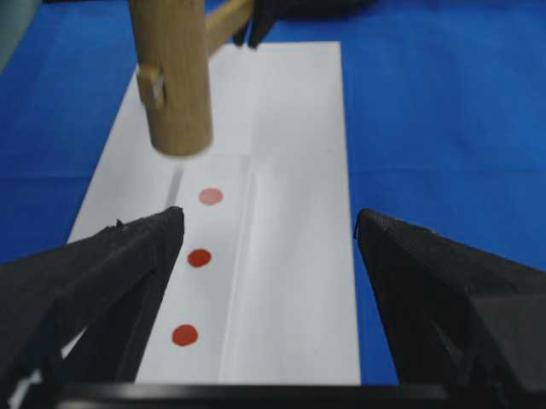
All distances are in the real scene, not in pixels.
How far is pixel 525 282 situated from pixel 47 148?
48.0cm

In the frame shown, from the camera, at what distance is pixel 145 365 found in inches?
12.98

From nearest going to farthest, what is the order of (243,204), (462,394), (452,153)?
(462,394), (243,204), (452,153)

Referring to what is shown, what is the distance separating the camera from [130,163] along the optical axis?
48.3cm

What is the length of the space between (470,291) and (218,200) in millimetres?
332

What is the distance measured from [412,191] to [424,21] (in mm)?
279

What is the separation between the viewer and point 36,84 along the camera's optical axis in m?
0.577

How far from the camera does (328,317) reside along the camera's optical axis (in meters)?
0.365

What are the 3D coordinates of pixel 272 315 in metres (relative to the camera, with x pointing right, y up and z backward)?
(0.006, -0.077, -0.367)

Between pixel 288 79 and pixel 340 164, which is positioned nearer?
pixel 340 164

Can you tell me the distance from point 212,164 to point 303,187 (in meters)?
0.078

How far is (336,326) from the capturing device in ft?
1.178

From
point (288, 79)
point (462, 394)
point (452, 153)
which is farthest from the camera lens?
point (288, 79)

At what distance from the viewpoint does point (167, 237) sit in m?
0.150

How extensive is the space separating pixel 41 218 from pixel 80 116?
5.30 inches

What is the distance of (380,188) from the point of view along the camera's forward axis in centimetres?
44.8

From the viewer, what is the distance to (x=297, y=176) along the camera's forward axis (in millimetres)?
461

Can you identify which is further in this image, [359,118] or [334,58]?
[334,58]

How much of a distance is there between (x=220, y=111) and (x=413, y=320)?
420 millimetres

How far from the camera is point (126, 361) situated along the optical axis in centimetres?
12.6

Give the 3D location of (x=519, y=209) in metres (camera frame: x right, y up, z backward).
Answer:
(0.202, -0.006, -0.427)

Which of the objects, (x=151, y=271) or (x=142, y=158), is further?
(x=142, y=158)

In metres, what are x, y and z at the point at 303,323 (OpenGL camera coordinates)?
(0.027, -0.081, -0.362)
